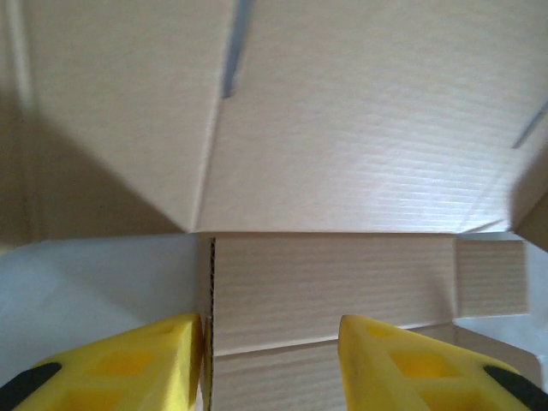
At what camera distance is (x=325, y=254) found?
16.0cm

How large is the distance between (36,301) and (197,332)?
6.5 cm

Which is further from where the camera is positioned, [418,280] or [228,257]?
[418,280]

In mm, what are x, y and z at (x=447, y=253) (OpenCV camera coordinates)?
(104, 26, 195)

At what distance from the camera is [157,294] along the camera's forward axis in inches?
5.09

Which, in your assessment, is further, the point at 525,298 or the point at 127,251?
the point at 525,298

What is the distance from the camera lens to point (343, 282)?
162mm

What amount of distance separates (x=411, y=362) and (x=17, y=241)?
0.423ft

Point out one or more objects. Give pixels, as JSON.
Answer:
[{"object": "cardboard panel", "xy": [342, 128]}]

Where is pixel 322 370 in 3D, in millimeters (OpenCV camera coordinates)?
(24, 73, 151)

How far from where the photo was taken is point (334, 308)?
0.519 feet

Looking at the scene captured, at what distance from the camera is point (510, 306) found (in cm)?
21.1

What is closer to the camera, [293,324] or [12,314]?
[12,314]

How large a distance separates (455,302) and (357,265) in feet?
0.24

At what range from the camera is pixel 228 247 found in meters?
0.14

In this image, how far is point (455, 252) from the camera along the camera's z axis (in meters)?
0.20

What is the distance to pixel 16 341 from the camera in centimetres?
11.0
